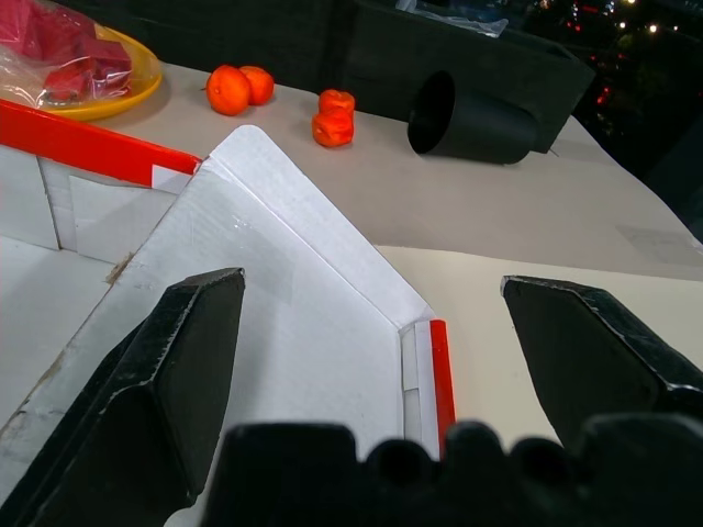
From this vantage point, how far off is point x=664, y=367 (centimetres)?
6.0 centimetres
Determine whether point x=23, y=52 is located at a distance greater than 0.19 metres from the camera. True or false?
True
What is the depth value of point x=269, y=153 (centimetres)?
16.0 centimetres
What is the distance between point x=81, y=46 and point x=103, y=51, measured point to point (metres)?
0.016 metres
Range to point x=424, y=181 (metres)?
0.420 metres
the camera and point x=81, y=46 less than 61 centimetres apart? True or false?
True
